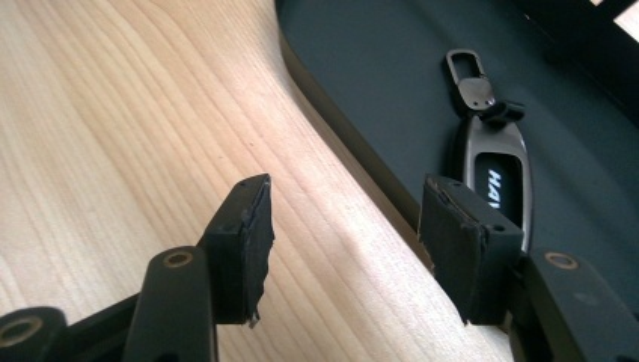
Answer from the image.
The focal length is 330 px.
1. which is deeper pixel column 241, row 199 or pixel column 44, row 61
pixel column 44, row 61
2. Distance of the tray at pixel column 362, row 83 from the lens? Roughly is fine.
196 millimetres
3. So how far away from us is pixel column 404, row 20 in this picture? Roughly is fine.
210 millimetres
